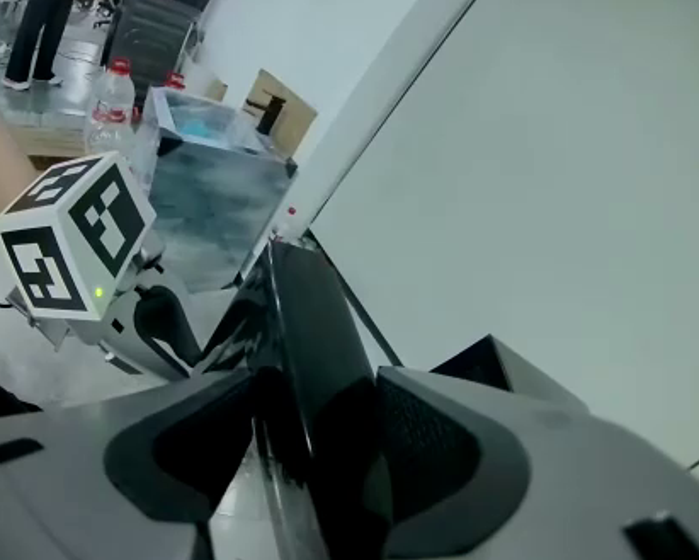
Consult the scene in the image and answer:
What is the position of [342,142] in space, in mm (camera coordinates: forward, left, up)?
(941, 17, 549)

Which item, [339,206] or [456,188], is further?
[339,206]

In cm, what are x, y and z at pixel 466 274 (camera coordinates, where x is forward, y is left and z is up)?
(85.4, -39.8, 1.2)

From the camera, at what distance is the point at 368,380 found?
0.351 ft

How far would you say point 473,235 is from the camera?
2.700ft

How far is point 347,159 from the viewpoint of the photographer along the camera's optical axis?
103.9cm

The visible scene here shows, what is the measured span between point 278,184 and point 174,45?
5.109ft

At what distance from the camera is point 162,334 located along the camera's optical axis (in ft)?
0.690

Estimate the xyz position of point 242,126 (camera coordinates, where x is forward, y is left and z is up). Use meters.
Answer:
(0.931, 0.455, 0.662)

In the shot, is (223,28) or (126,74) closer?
(126,74)

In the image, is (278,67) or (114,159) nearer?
(114,159)

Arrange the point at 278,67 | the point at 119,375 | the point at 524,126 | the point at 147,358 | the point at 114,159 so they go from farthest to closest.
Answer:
the point at 278,67
the point at 119,375
the point at 524,126
the point at 147,358
the point at 114,159

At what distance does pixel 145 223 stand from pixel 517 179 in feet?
3.026

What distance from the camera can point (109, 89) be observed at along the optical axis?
0.769 metres

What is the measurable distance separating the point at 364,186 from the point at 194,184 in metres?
0.674

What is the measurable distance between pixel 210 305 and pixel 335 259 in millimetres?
714

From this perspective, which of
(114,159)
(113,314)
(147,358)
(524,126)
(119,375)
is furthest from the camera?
(119,375)

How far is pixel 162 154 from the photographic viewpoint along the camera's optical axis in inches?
21.85

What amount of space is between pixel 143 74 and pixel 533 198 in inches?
91.95

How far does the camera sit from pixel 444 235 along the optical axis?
0.884 meters

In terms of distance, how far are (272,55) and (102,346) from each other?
4.934ft

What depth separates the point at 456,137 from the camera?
0.798 metres

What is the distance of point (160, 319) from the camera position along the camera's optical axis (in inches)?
8.06
